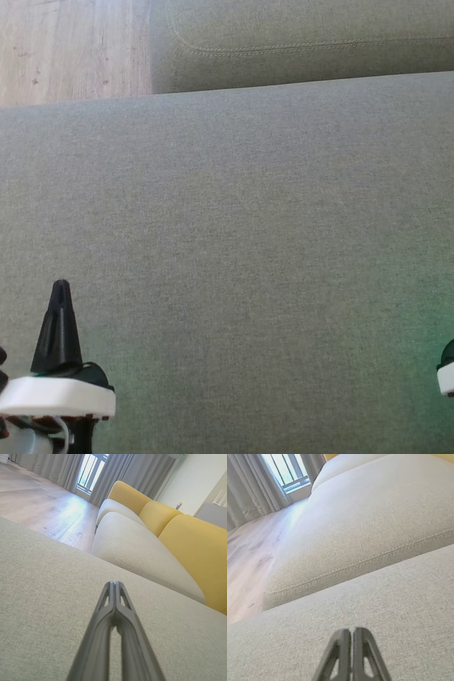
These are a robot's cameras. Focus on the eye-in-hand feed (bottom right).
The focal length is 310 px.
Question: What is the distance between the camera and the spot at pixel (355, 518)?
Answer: 0.71 m.

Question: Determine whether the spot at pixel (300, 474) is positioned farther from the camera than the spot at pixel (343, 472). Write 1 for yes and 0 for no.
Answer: 1

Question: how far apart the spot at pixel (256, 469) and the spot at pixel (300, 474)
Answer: Looks like 0.50 m.

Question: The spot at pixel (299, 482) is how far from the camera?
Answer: That's 3.83 m.

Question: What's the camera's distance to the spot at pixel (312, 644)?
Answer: Close to 0.30 m.

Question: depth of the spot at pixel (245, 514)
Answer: The spot at pixel (245, 514) sits about 3.82 m away.

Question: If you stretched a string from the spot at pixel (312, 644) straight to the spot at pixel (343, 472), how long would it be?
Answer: Somewhere around 1.38 m.

